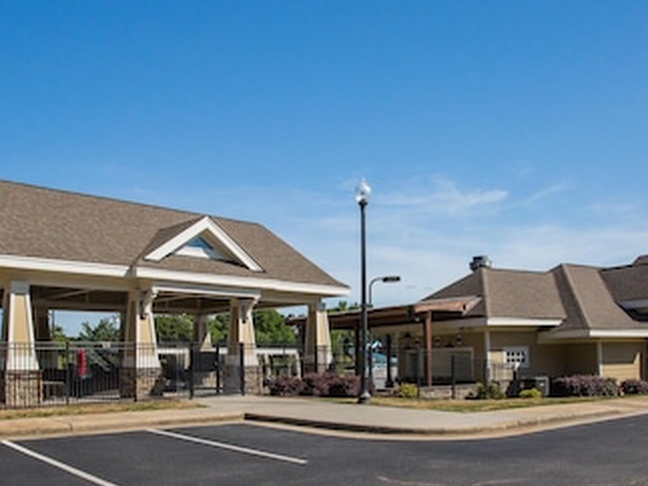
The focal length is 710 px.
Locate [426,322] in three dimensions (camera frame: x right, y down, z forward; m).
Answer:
(3.94, 3.11, 27.60)

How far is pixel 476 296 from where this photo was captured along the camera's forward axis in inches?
1241

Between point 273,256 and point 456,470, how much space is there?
20.4 metres

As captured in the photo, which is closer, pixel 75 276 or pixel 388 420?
pixel 388 420

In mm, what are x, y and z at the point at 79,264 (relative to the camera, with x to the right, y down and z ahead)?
(-7569, 679, 21824)

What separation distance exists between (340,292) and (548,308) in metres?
10.1

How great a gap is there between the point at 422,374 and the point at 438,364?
131 cm

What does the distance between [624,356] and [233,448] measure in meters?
25.8

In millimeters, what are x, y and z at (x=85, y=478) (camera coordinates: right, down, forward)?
(-3106, 3073, 9041)

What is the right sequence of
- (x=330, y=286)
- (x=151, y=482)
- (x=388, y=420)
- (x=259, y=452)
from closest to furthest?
(x=151, y=482), (x=259, y=452), (x=388, y=420), (x=330, y=286)

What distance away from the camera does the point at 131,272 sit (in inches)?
909

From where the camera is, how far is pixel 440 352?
3236 centimetres

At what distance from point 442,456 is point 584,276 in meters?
27.8

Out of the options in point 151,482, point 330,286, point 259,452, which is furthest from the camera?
point 330,286

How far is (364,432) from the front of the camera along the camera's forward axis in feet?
46.9

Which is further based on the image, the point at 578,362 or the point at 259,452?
the point at 578,362

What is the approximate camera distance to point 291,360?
29176mm

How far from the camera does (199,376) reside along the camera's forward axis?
26.2 meters

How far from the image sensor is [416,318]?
94.5ft

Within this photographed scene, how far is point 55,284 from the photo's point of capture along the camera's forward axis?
863 inches

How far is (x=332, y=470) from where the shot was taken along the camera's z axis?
31.5 feet

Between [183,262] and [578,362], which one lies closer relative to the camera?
[183,262]

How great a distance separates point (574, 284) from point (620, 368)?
4.50 metres
